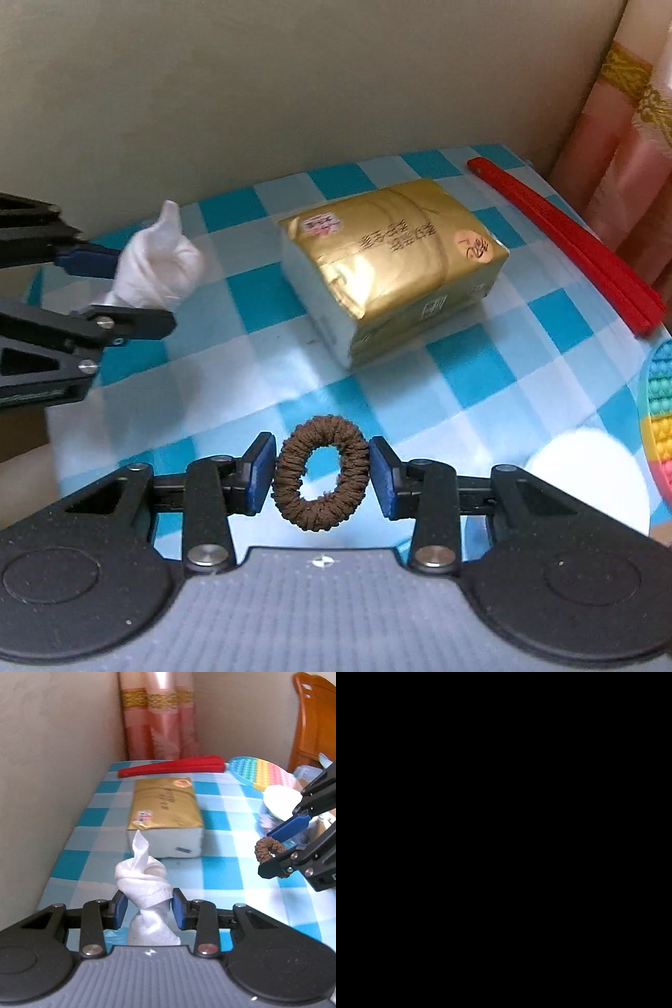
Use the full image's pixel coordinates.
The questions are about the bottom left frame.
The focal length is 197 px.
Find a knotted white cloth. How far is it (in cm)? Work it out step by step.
Pixel: (142, 879)
Edge pixels: (125, 893), (170, 885)
Apparent size = √((170 − 125)² + (893 − 885)²) = 46 px
Real size ≈ 3.3 cm
Distance from the camera = focal length × real size / apparent size = 197 × 3.3 / 46 = 14.1 cm
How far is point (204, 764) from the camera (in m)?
0.460
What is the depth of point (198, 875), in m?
0.254
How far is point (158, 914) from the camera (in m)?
0.131
